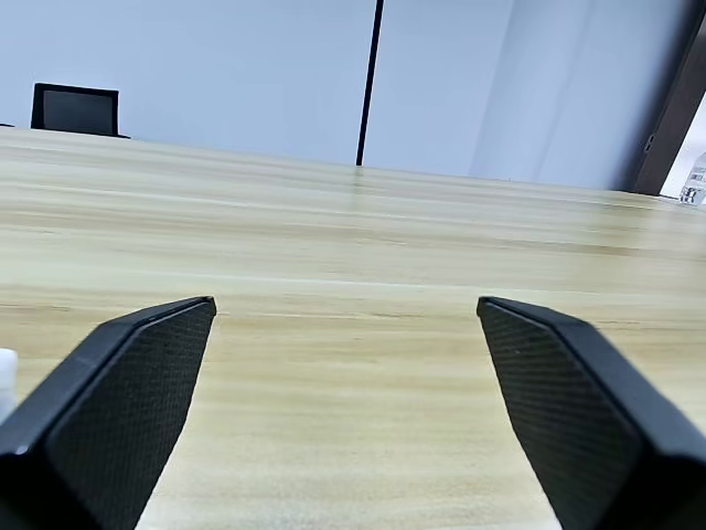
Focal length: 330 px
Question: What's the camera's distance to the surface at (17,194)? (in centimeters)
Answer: 32.3 centimeters

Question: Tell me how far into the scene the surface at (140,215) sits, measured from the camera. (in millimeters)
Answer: 307 millimeters

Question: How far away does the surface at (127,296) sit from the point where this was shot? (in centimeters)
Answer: 18.3 centimeters

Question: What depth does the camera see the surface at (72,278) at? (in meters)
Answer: 0.193 meters

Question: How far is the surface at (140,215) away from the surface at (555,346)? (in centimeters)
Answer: 34.4 centimeters

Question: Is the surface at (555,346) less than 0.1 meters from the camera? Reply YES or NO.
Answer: YES

